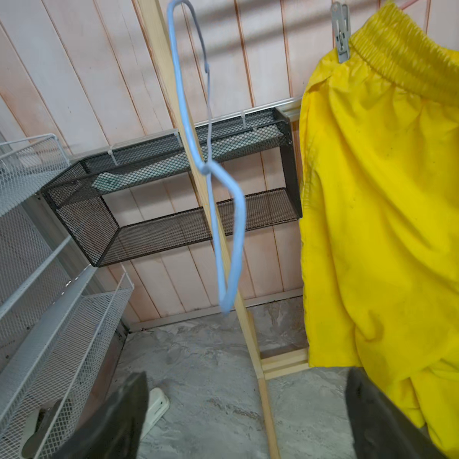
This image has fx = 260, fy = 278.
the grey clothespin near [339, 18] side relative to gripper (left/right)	Right
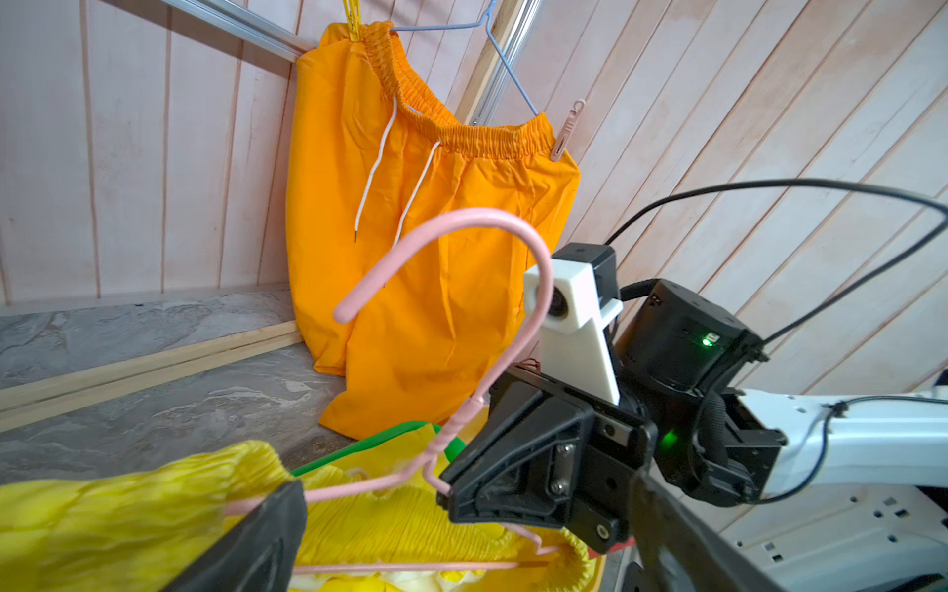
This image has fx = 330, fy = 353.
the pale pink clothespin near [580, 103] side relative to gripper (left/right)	Right
